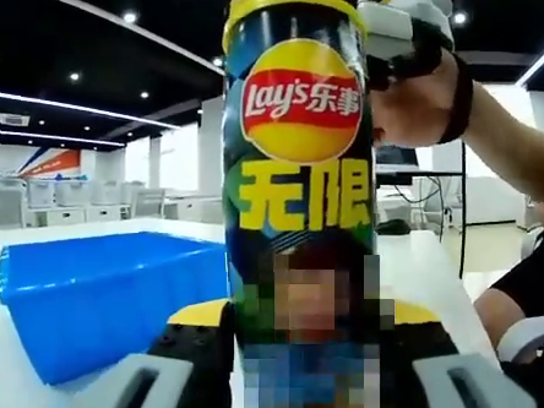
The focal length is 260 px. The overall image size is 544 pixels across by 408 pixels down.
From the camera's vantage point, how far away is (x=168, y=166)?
556.8 cm

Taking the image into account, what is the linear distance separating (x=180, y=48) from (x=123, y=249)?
335.7cm

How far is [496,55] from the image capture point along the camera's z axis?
2.30 m

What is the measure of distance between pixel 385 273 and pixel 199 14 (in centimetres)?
318.0

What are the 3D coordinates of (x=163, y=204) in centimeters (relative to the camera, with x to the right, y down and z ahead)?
(-122.4, 2.2, 272.4)

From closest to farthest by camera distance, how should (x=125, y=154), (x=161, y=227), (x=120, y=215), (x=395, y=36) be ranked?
(x=395, y=36) → (x=161, y=227) → (x=120, y=215) → (x=125, y=154)

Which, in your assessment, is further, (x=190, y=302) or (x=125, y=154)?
(x=125, y=154)

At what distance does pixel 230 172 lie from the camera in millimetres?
92

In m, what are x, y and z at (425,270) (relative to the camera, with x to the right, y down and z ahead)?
(0.222, 0.104, 0.323)

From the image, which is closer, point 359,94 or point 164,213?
point 359,94

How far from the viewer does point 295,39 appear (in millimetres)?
81

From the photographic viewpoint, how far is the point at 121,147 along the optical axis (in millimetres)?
6017

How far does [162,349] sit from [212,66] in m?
3.91

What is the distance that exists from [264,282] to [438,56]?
17.2cm

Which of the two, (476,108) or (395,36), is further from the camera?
(476,108)

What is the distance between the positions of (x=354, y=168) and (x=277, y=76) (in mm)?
43

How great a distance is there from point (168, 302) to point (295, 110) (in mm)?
194

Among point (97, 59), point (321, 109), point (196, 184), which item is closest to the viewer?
point (321, 109)

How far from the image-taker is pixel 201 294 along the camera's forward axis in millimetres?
240

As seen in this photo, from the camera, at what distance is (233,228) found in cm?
9.3

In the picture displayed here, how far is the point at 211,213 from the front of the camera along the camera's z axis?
3819 mm

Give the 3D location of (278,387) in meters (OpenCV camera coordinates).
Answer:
(0.000, 0.073, 0.083)

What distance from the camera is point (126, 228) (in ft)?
2.61
